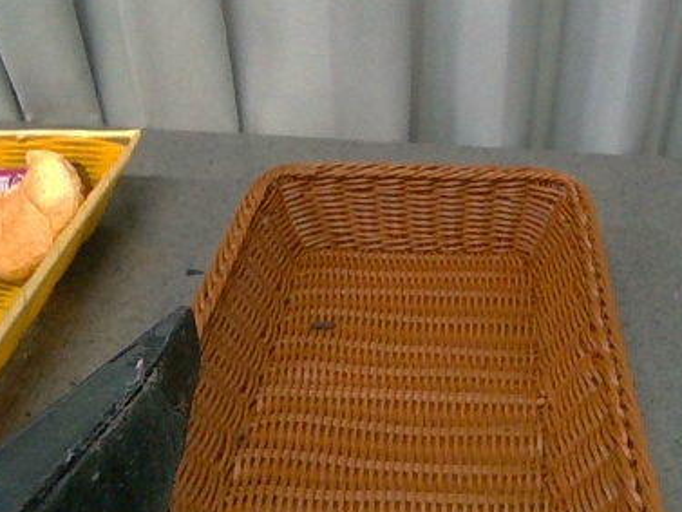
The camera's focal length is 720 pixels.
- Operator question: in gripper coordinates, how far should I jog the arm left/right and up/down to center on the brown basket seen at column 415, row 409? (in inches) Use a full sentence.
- To center the brown basket seen at column 415, row 409 on the tool axis, the gripper moves 0.5 inches left and 10.2 inches down.
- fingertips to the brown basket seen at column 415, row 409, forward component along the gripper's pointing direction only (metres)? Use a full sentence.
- The approach-axis offset between the TCP and the brown basket seen at column 415, row 409 is 0.211 metres.
